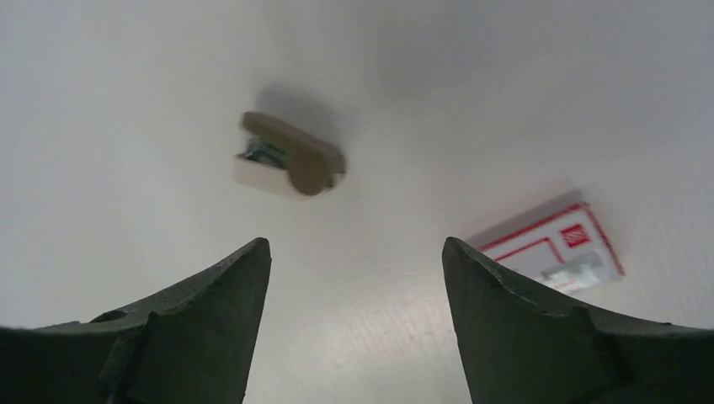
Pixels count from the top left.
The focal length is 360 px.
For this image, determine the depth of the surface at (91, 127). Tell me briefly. That's 27.0 cm.
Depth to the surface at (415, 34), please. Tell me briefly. Somewhere near 18.6 cm.
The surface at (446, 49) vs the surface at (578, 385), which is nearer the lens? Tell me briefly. That's the surface at (578, 385).
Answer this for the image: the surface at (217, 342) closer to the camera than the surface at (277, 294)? yes
